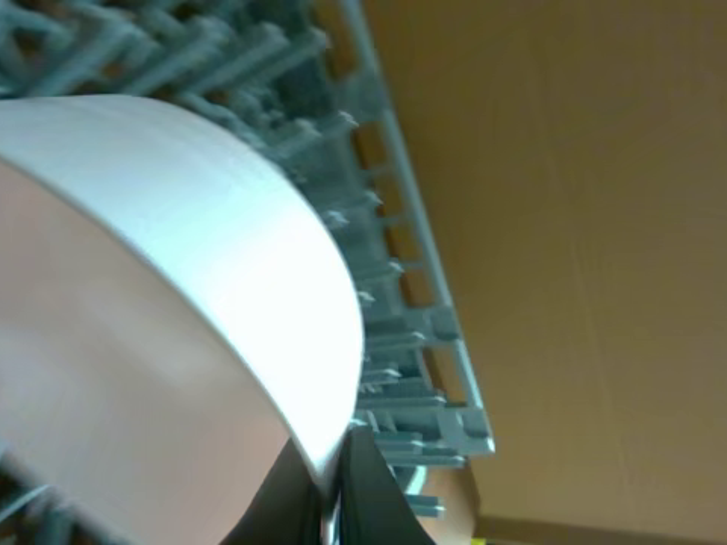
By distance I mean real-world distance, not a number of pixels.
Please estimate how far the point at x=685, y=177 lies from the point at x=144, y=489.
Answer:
around 34.4cm
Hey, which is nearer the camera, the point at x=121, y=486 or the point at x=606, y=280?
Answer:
the point at x=121, y=486
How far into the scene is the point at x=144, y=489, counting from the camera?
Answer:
around 13.7cm
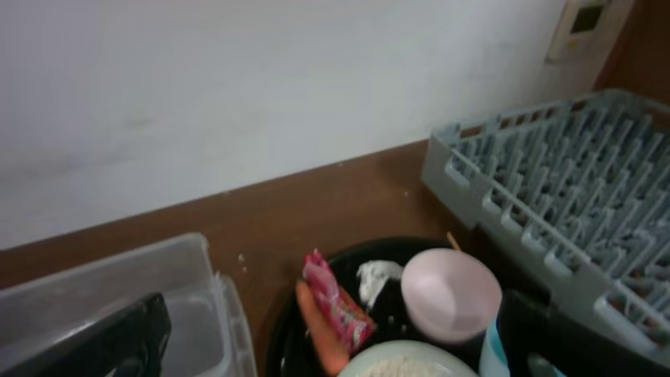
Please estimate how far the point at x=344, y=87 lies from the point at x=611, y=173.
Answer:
around 52.7cm
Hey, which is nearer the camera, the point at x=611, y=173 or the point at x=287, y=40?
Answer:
the point at x=287, y=40
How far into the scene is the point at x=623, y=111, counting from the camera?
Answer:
around 71.5cm
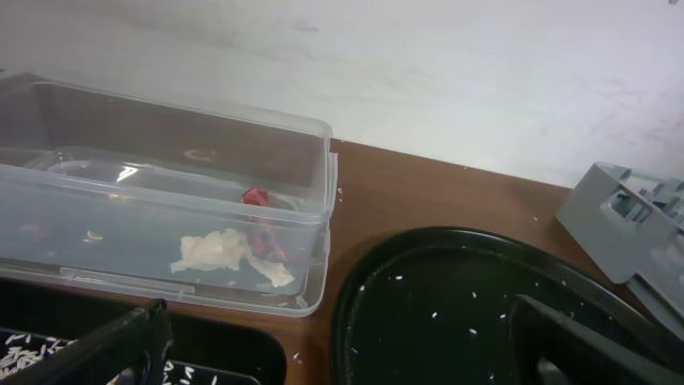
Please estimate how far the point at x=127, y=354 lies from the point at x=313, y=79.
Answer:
around 54.4cm
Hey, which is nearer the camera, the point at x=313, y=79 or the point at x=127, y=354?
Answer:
the point at x=127, y=354
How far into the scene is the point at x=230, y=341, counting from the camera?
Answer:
around 23.3cm
